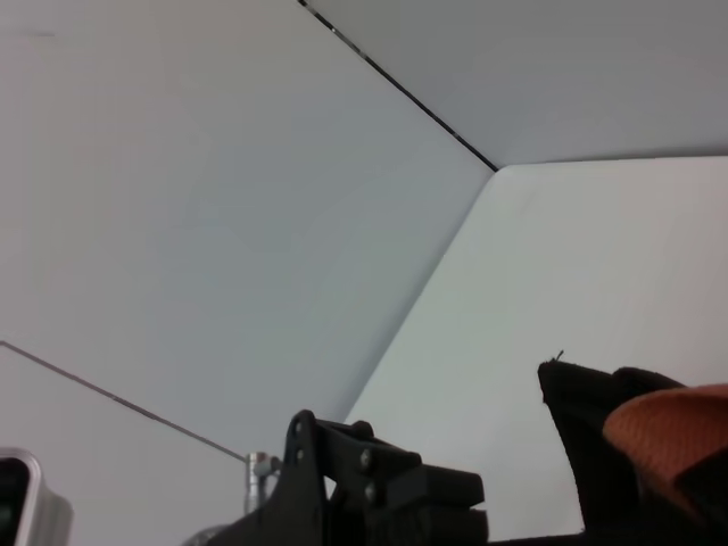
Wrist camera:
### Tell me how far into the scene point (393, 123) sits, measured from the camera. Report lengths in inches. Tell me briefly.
The estimated depth of point (393, 123) from the camera is 27.2 inches.

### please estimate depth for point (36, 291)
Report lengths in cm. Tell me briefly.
Point (36, 291) sits 56.6 centimetres from the camera.

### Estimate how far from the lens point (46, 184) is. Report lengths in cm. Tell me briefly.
The z-distance from the camera to point (46, 184) is 55.6 centimetres.

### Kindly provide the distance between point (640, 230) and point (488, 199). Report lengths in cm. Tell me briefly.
Measured point to point, point (640, 230) and point (488, 199) are 23.2 centimetres apart.

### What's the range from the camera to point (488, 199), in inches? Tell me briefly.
The estimated depth of point (488, 199) from the camera is 30.0 inches.

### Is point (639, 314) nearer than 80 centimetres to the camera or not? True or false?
True.

